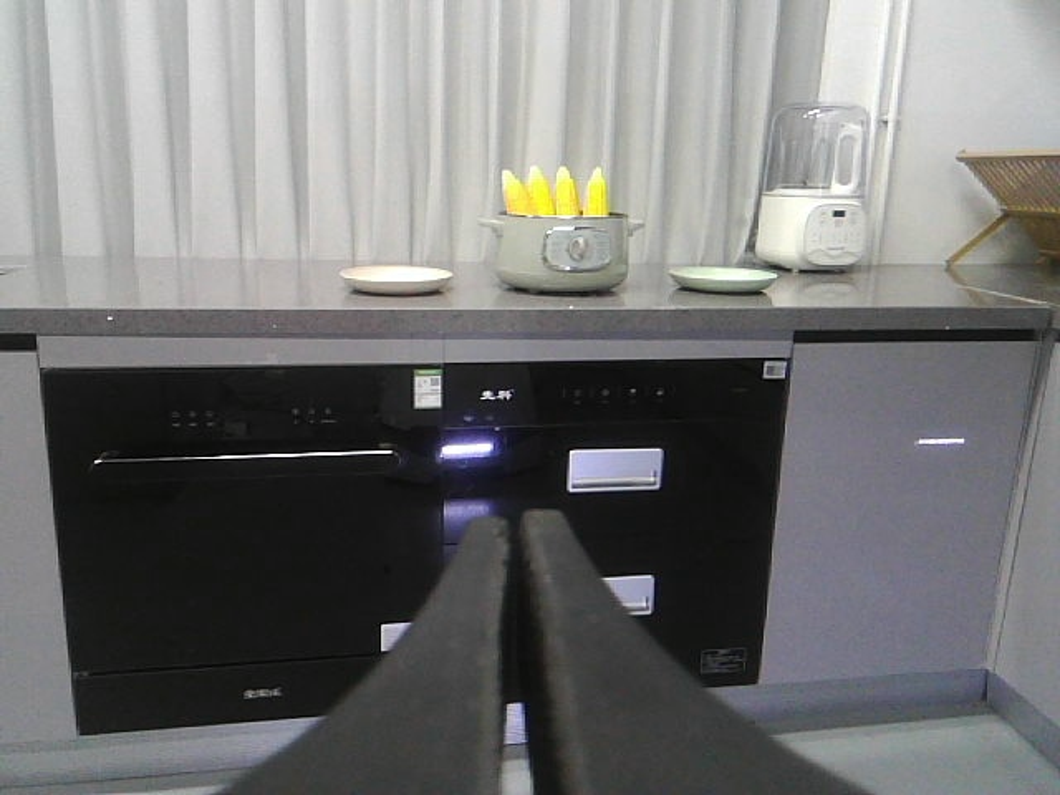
Prompt: Which direction of camera yaw, right or left, would bring the white blender closer to the middle of the image?
Response: right

Prompt: Sorting the image centre and the white blender by x ascending, which comes first, the centre or the object?
Response: the centre

